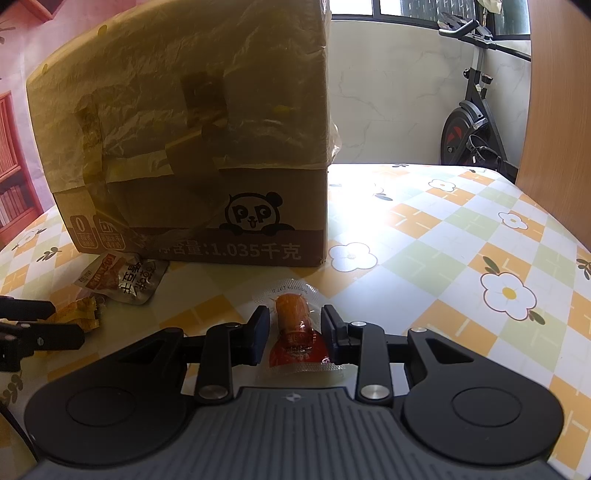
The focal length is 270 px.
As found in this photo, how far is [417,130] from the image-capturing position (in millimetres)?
1416

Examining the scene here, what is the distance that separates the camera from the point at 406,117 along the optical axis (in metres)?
1.39

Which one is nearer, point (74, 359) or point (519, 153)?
point (74, 359)

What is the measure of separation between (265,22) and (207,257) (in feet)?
0.60

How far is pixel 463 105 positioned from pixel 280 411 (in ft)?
4.80

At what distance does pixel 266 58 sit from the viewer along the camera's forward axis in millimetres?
131

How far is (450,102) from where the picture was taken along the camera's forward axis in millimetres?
1265

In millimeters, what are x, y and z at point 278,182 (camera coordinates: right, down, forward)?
(-10, -41, 178)

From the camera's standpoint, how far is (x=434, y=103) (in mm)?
1298

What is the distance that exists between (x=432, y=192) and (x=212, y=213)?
0.28 m

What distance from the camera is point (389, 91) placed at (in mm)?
1321

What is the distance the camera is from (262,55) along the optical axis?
130mm

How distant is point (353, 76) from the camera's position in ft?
4.29

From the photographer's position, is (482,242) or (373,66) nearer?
(482,242)

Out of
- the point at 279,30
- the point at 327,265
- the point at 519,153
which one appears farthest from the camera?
the point at 519,153

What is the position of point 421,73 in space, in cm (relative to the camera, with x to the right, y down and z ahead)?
(73.0, -97.6, 122.1)

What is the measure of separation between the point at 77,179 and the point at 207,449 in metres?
0.26

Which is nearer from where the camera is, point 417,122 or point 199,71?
point 199,71

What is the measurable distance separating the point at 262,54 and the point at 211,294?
0.554ft

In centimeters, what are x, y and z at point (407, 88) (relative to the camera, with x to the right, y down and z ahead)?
(65.1, -89.3, 129.0)

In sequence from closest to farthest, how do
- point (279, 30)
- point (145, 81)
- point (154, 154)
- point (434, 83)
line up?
point (279, 30), point (145, 81), point (154, 154), point (434, 83)

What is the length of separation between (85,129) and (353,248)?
0.835 ft

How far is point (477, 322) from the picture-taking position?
0.15 m
